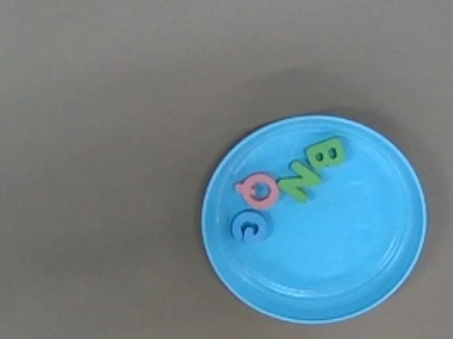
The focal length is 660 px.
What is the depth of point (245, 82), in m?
0.557
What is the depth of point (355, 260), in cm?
61.3
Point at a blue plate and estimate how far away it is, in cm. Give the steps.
Location: (319, 231)
Edges: (202, 219), (426, 219)
Apparent span = 426 - 202 = 224 px
True span ≈ 19.7 cm
Depth = focal length × true span / apparent span = 660 × 19.7 / 224 = 58.0 cm
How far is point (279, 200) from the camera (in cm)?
59.0
